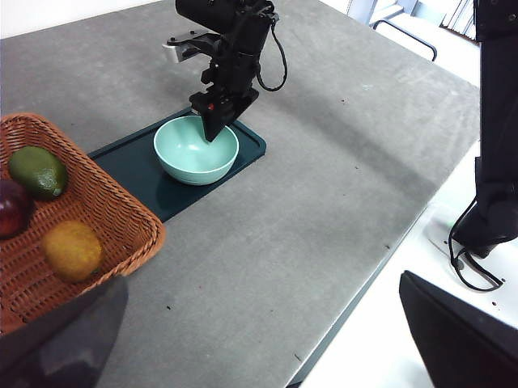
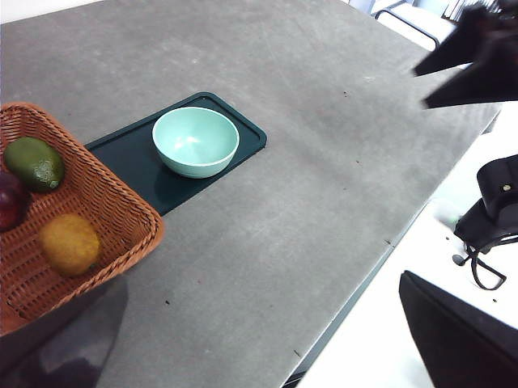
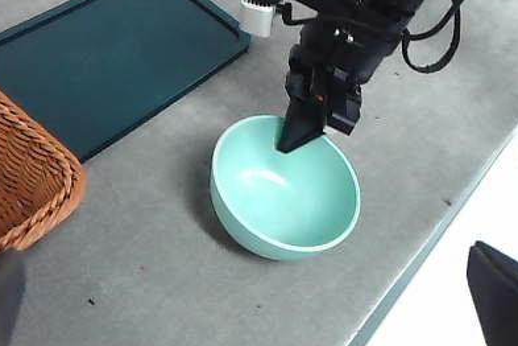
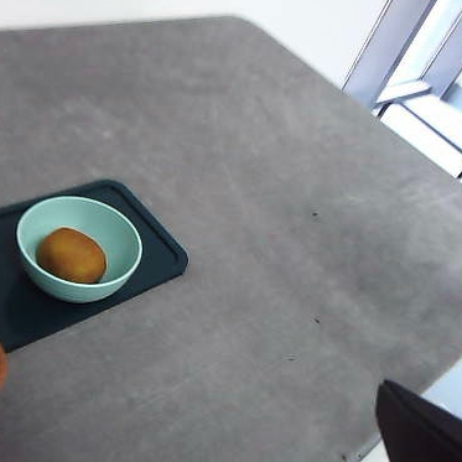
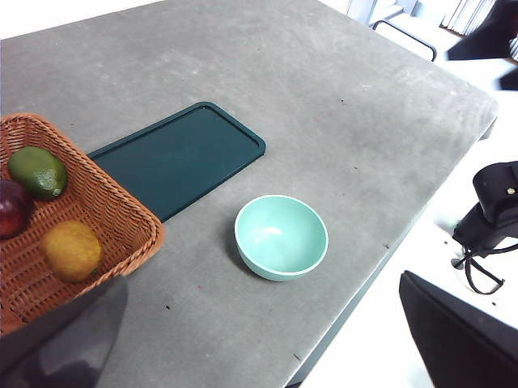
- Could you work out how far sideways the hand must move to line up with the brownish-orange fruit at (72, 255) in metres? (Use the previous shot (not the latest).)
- 0.096m to the left
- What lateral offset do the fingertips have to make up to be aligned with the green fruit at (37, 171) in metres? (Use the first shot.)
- 0.275m to the left
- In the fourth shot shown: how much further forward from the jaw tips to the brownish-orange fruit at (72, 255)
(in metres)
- 0.403m
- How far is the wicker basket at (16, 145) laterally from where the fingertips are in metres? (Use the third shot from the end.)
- 0.172m to the left
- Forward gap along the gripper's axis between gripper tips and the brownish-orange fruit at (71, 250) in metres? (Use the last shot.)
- 0.243m
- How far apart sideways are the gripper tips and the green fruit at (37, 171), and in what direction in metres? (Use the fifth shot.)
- 0.275m to the left
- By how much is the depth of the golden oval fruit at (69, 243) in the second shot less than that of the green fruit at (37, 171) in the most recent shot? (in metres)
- 0.058m
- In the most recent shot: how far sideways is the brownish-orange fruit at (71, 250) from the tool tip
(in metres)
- 0.207m to the left
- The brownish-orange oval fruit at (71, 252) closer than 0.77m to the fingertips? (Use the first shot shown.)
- yes
